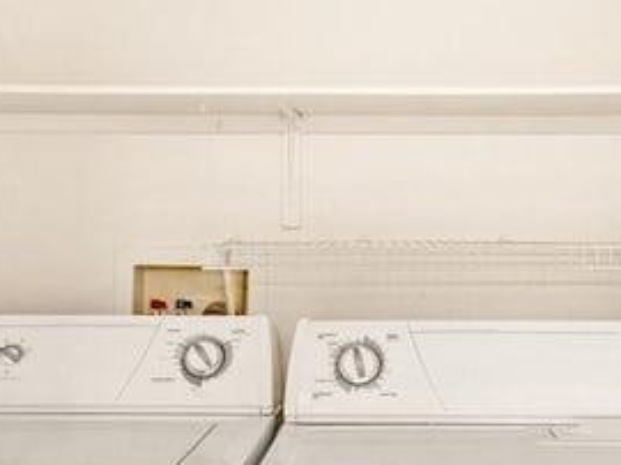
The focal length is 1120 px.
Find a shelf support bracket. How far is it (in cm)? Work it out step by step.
Position in the image: (293, 169)
Edge pixels: (290, 229), (293, 107)
Apparent size = √((293 - 290)² + (229 - 107)²) = 122 px
Actual size ≈ 22.9 cm
Depth = focal length × actual size / apparent size = 1120 × 22.9 / 122 = 210.2 cm
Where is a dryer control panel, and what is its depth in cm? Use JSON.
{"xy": [486, 371], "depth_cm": 184.4}
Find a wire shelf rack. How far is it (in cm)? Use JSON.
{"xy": [447, 258], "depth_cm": 212.5}
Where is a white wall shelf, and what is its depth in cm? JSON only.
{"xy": [277, 109], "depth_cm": 202.4}
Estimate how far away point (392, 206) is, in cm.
211.6
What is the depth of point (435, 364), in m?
1.852
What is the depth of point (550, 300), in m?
2.120
